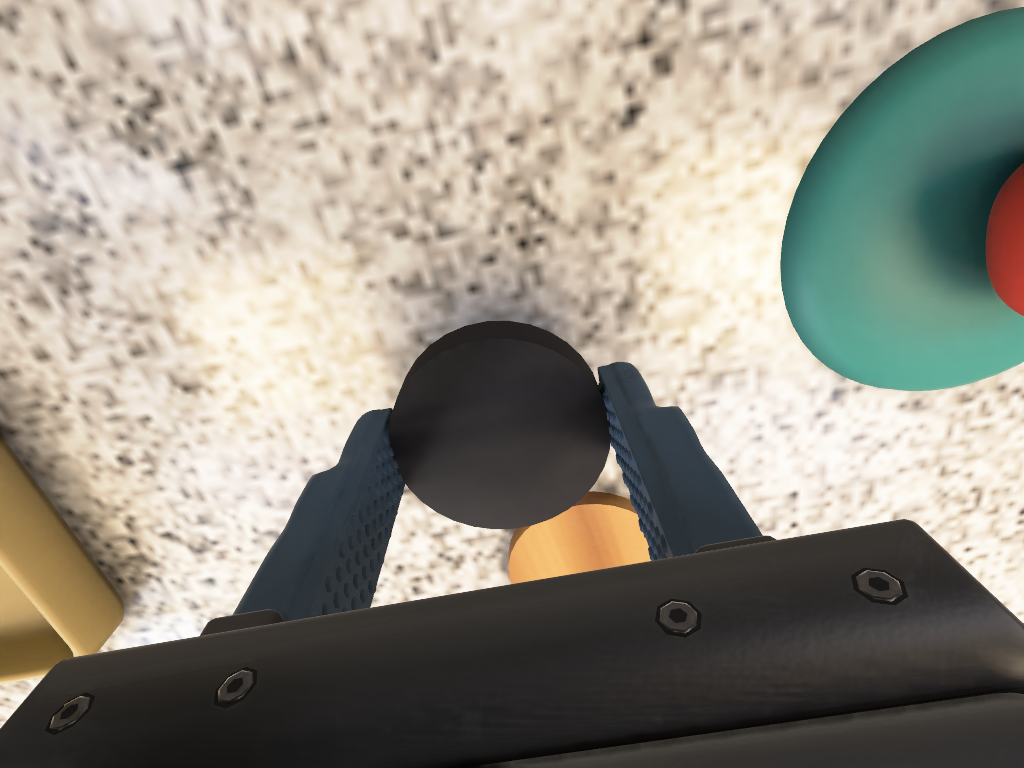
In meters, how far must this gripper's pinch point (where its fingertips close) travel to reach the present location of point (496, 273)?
0.049

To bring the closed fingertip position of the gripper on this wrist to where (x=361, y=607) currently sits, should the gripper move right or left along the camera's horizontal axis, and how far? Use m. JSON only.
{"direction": "left", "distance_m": 0.027}

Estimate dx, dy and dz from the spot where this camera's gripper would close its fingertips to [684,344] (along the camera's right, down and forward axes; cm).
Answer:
(6.4, -2.3, 2.9)

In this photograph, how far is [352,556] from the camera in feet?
0.347

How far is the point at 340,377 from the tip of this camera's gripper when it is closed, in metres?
0.068

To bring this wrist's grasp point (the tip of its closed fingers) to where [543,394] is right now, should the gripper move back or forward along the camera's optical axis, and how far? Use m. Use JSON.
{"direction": "back", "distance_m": 0.018}

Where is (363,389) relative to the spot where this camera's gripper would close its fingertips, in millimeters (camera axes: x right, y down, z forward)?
(-50, -7, 35)

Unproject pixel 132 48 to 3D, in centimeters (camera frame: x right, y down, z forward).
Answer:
(-10.4, -9.2, 14.2)

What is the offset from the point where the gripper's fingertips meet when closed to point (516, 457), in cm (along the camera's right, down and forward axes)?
(0.5, 1.1, -1.0)

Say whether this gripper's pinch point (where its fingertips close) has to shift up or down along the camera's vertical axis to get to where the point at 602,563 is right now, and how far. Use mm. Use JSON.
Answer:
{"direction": "down", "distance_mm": 65}

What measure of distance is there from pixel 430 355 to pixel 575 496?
0.189 ft

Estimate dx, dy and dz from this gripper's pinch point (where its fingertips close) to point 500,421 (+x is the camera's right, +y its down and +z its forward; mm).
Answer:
(0, 1, -15)

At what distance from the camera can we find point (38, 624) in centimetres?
23.0

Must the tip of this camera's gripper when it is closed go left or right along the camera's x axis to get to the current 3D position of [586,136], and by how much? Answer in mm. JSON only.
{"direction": "right", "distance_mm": 25}

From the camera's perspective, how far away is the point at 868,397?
0.191 meters

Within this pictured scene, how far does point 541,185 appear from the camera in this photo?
159mm

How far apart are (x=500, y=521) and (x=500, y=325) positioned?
58 mm

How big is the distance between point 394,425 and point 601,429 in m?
0.055

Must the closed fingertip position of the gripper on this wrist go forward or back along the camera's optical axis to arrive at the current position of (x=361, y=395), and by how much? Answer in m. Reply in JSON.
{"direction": "forward", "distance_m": 0.036}

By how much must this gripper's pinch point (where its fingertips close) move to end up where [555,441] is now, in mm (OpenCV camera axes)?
(15, 6, -12)
